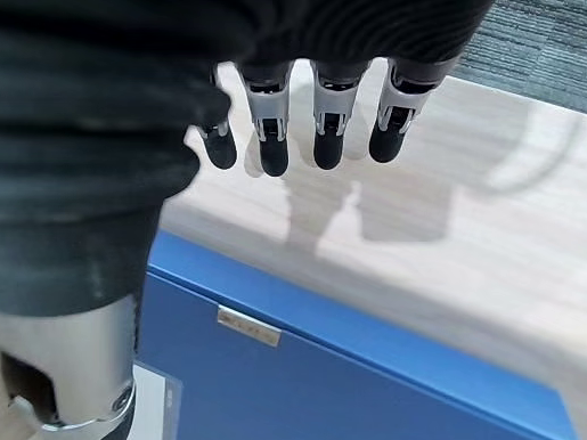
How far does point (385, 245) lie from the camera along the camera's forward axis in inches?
9.00

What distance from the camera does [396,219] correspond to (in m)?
0.221

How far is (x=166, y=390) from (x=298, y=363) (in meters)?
0.099

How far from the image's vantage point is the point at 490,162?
199mm

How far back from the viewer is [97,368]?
0.069 metres

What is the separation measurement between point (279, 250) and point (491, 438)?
0.150m

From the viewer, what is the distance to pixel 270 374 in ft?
0.647

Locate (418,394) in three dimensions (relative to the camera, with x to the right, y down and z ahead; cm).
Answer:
(6.0, 8.5, 17.7)

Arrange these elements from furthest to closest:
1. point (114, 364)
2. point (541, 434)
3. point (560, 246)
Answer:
point (560, 246), point (541, 434), point (114, 364)

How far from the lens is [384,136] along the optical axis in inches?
6.39

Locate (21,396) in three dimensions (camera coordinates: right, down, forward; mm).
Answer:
(-60, 39, 72)

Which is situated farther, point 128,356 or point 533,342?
point 533,342

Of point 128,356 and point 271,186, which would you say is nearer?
point 128,356

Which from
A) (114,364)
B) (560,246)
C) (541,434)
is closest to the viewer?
(114,364)

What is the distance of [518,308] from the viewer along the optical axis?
8.84 inches

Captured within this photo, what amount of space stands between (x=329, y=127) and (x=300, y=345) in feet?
0.359

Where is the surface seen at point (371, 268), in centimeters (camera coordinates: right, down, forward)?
(4.9, 3.1, 23.7)

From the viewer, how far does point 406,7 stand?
72mm

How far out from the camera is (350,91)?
14.7 centimetres

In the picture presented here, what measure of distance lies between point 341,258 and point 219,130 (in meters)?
0.117

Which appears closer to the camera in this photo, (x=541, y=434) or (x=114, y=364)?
(x=114, y=364)

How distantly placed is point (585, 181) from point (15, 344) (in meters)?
0.238

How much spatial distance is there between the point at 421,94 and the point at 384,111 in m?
0.020
